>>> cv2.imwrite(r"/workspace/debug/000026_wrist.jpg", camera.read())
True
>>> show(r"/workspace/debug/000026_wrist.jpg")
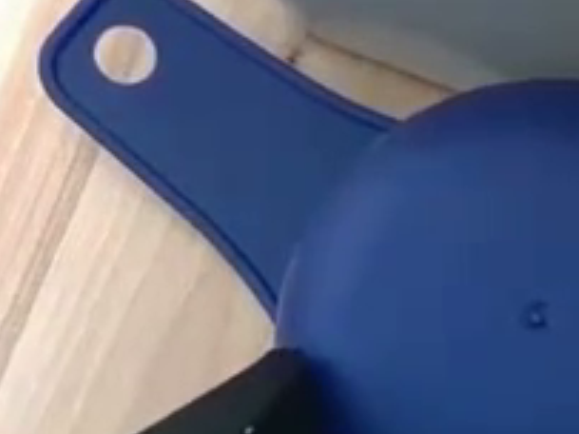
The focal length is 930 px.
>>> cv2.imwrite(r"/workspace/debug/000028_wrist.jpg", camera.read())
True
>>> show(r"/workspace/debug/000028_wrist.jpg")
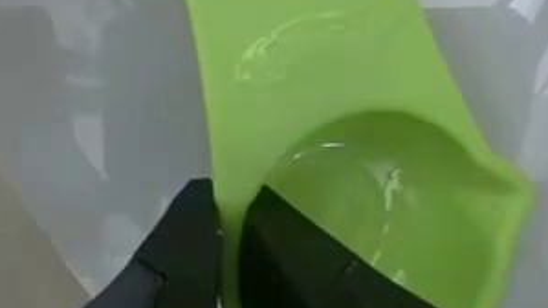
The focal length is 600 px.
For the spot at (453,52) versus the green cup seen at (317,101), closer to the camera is the green cup seen at (317,101).
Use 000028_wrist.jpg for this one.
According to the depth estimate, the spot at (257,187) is 3.8 in from the camera.
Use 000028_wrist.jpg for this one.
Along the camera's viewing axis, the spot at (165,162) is 4.7 in out.
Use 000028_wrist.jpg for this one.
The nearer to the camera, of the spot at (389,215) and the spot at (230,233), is the spot at (230,233).
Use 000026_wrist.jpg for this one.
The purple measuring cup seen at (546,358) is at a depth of 3.7 in.
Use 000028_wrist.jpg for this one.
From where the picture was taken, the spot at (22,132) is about 4.6 in away.
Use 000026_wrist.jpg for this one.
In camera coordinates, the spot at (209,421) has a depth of 3.4 in.
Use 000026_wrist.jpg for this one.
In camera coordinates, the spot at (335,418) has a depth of 3.9 in.
